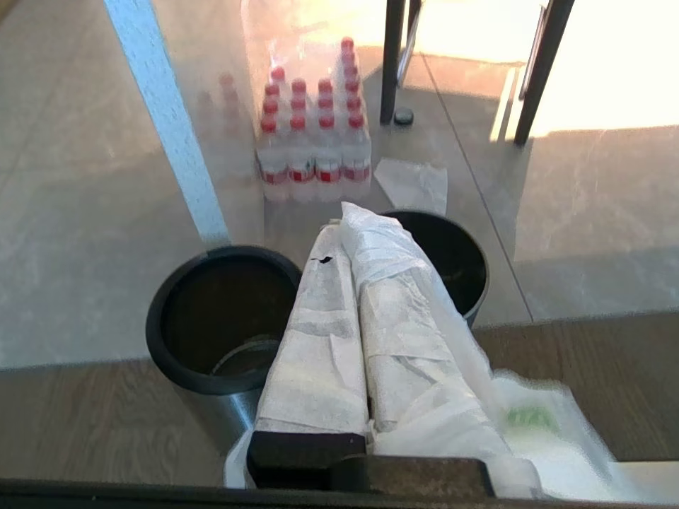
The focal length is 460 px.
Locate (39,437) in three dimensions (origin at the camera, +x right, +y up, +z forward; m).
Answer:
(-0.524, -0.319, 0.754)

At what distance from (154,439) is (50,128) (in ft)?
3.473

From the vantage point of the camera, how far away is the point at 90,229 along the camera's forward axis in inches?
41.61

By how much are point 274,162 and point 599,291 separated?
0.710 m

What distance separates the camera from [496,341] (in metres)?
0.864

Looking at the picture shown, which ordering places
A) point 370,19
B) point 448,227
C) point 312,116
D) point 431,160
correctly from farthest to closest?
point 370,19
point 431,160
point 312,116
point 448,227

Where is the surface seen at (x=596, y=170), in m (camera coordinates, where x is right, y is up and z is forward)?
(0.611, 0.200, 1.136)

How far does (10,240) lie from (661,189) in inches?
60.17

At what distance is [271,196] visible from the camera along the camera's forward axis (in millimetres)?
1076

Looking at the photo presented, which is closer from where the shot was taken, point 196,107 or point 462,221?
point 196,107

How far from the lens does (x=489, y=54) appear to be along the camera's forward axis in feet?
4.878

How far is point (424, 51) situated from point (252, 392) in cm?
135.0

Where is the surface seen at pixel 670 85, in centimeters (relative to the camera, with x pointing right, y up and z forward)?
(91.9, 47.1, 134.3)

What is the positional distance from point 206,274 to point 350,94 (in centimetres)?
59.6

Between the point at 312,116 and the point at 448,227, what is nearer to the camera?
the point at 448,227

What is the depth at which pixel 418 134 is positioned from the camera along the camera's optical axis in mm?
1244

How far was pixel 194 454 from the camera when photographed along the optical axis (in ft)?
2.419

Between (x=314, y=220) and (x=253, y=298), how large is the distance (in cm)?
42.0

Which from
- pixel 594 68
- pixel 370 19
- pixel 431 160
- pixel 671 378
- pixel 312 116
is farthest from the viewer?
pixel 370 19

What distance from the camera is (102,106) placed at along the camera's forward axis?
1.386 meters

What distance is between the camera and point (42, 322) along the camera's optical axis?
89.8cm

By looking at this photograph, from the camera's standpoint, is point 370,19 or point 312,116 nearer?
point 312,116

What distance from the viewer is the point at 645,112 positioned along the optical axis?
4.163ft
